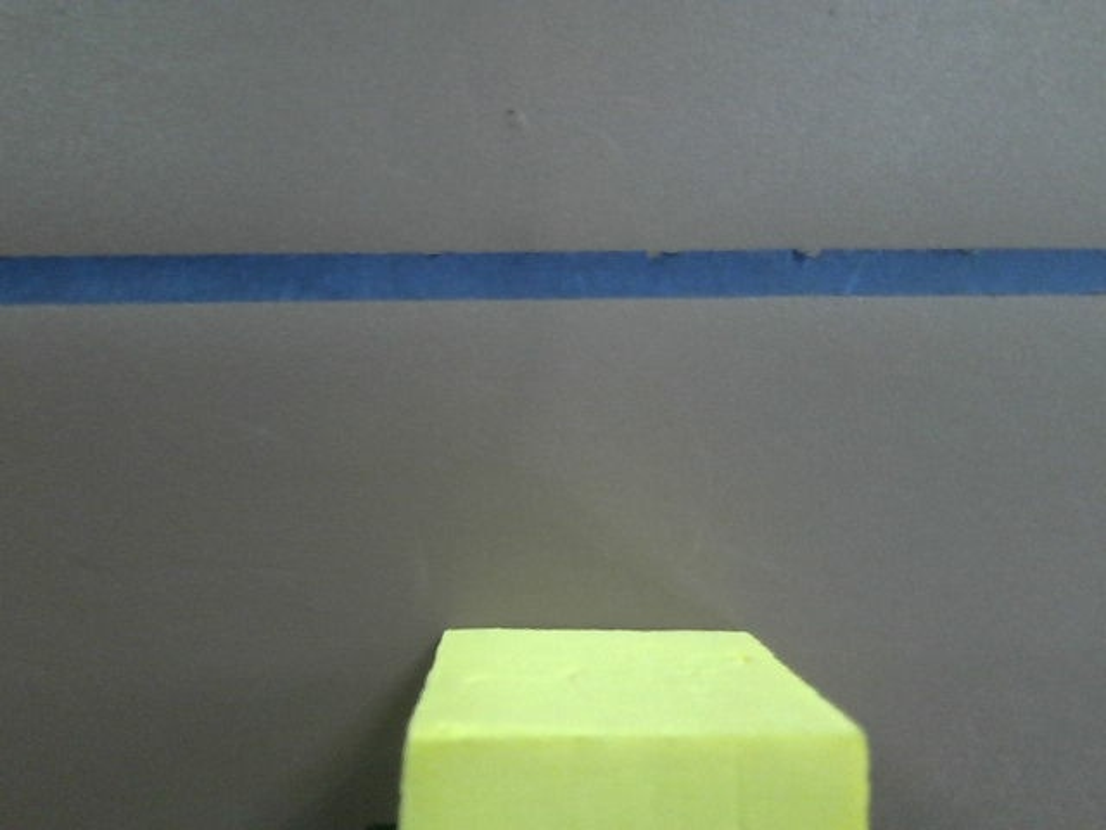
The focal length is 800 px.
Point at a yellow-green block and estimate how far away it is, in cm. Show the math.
Position in the image: (543, 730)
Edge pixels: (408, 729), (859, 729)
Apparent span = 859 − 408 = 451 px
True span ≈ 5.9 cm
Depth = focal length × true span ÷ apparent span = 800 × 5.9 ÷ 451 = 10.5 cm
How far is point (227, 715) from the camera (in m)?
0.160
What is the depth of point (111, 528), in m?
0.161
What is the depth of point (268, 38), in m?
0.165
